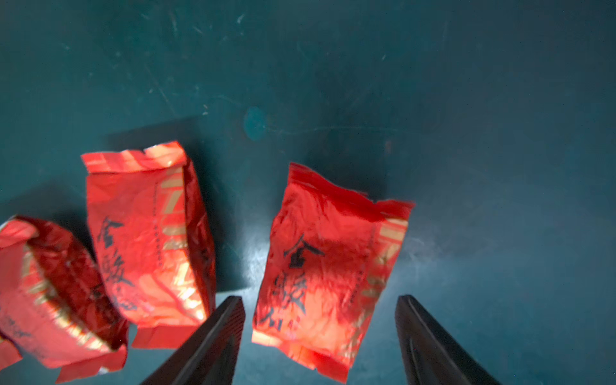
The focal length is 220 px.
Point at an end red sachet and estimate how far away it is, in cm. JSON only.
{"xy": [329, 267], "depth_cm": 8.4}
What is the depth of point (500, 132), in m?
0.098
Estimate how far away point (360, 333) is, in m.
0.087
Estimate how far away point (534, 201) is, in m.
0.102
